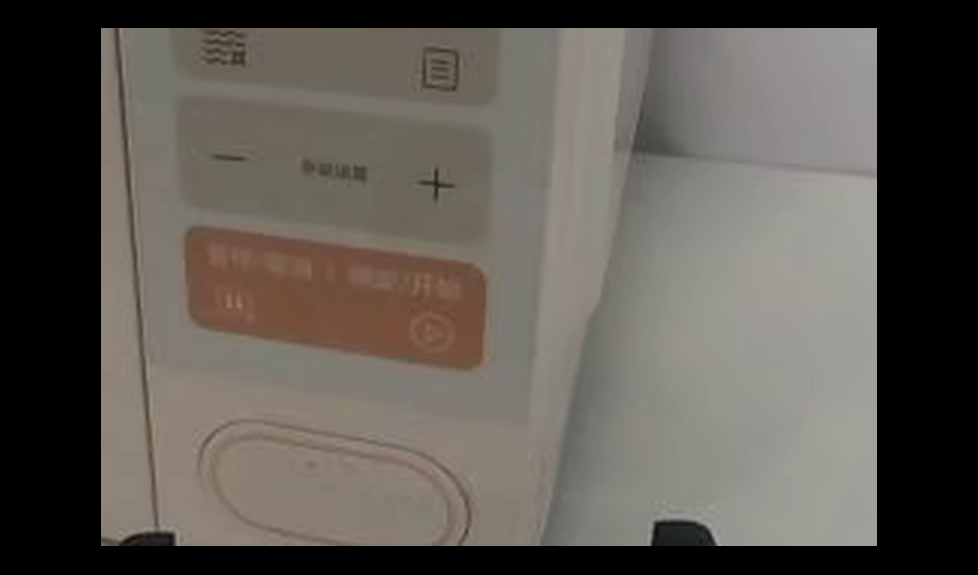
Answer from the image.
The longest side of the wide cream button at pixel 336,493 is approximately 5.8 cm.
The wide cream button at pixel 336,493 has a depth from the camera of 24.7 cm.
